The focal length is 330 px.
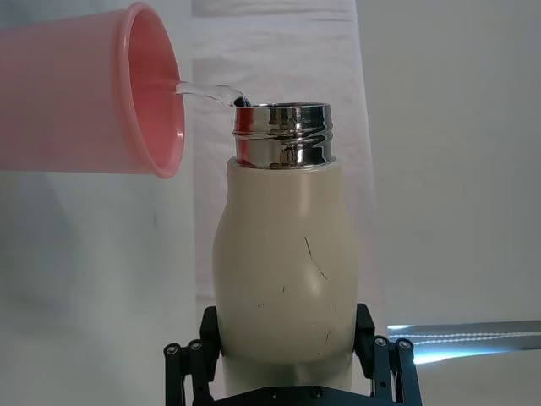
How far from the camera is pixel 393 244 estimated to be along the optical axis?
820mm

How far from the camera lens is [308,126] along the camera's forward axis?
0.122 metres

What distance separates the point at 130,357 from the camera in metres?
0.274

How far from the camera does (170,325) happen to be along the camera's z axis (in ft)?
1.245

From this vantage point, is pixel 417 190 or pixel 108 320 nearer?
pixel 108 320

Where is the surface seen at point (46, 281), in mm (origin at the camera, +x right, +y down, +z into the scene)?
(-123, 40, 179)

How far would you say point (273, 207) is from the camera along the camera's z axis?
128mm

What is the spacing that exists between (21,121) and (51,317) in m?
0.121

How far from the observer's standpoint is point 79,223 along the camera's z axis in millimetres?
214

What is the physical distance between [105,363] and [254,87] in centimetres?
51.0

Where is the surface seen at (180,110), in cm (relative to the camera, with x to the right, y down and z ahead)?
(-4.7, -4.9, 16.6)

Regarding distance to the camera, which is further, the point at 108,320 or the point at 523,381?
the point at 523,381

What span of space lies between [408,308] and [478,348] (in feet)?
0.572

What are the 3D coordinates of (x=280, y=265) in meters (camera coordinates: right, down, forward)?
(0.003, 0.023, 0.133)

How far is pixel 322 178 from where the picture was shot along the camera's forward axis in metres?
0.128

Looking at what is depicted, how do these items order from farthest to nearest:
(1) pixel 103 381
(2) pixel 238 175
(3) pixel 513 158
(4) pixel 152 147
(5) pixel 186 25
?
1. (3) pixel 513 158
2. (5) pixel 186 25
3. (1) pixel 103 381
4. (4) pixel 152 147
5. (2) pixel 238 175

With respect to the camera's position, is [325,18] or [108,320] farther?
[325,18]

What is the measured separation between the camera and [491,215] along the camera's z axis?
2.547 feet

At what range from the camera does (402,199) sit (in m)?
0.810

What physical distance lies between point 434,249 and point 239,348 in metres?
0.763

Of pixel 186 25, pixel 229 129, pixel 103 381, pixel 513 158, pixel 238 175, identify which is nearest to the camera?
pixel 238 175

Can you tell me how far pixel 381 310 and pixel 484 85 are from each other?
21.82 inches

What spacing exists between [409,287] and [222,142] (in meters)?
0.556
